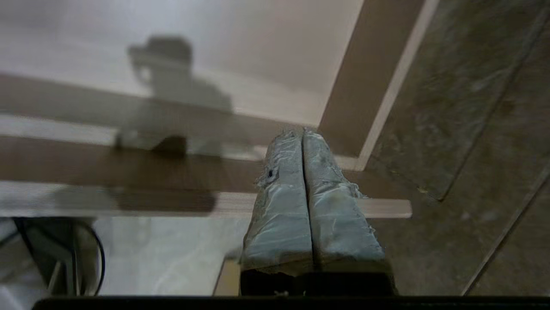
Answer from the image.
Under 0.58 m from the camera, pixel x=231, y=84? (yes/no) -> Yes
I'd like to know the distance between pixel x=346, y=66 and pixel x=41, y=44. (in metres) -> Straight line: 0.368 m.
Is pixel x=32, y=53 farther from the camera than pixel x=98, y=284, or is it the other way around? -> Pixel x=98, y=284, by depth.
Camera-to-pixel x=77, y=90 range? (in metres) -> Looks like 0.305 m.
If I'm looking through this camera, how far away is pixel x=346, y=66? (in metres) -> That's 0.405 m.
